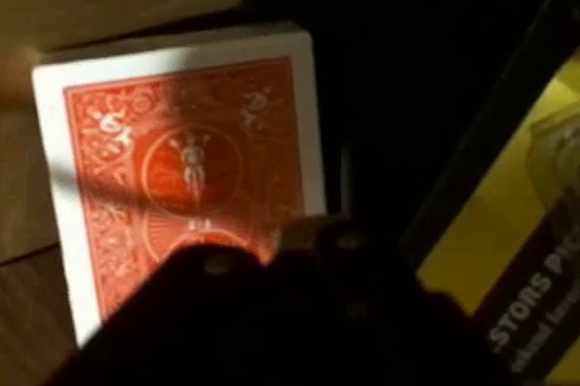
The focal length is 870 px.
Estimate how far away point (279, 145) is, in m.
0.220
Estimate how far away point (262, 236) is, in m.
0.222
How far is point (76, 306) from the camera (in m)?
0.213
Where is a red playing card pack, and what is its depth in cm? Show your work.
Pixel: (180, 121)
Opposite edges: (53, 199), (318, 154)
Apparent size = sqrt((318 - 53)^2 + (199 - 154)^2) = 269 px
Real size ≈ 6.6 cm
Depth = focal length * real size / apparent size = 870 * 6.6 / 269 = 21.3 cm
